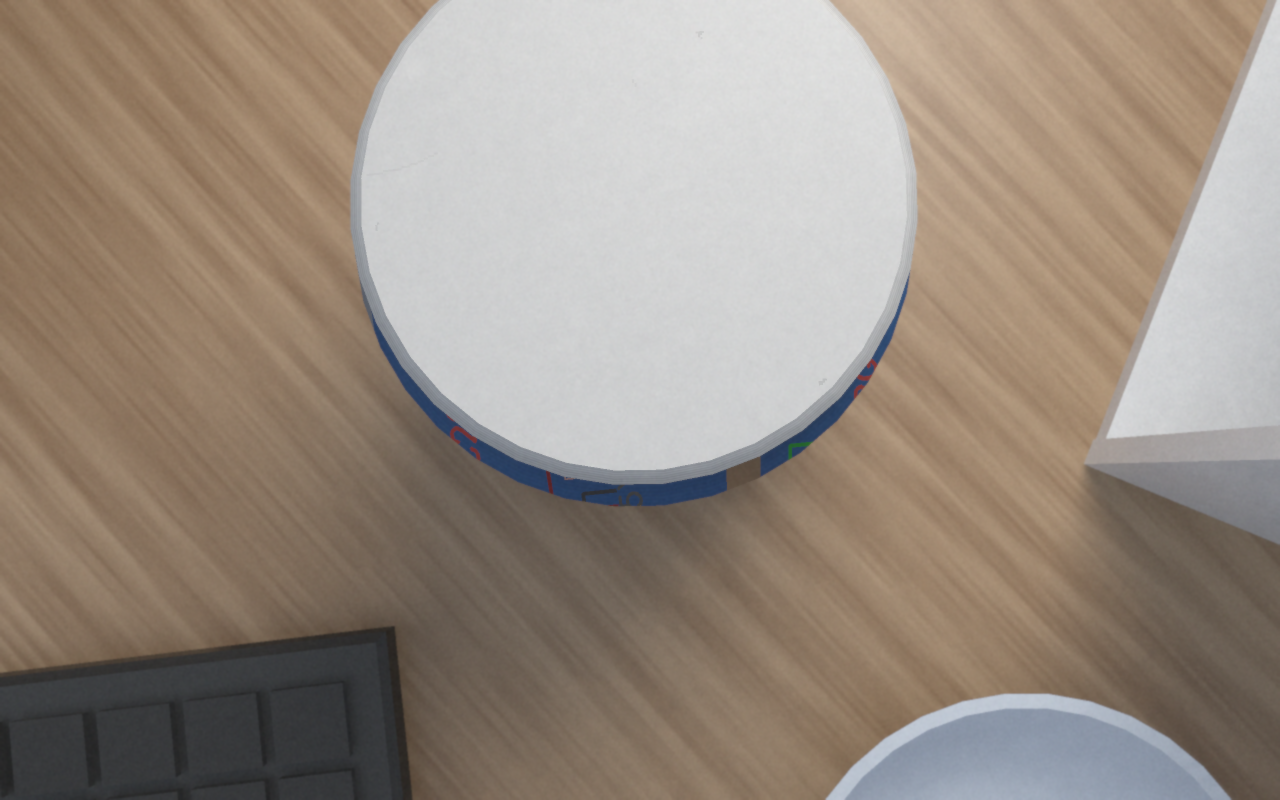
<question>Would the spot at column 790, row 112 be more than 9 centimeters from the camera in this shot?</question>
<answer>yes</answer>
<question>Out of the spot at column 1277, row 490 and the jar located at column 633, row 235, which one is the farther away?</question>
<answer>spot at column 1277, row 490</answer>
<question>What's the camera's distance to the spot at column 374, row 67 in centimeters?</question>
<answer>29.1</answer>
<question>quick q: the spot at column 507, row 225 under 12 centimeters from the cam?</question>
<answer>no</answer>
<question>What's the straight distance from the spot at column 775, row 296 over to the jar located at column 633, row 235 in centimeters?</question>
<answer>2.2</answer>
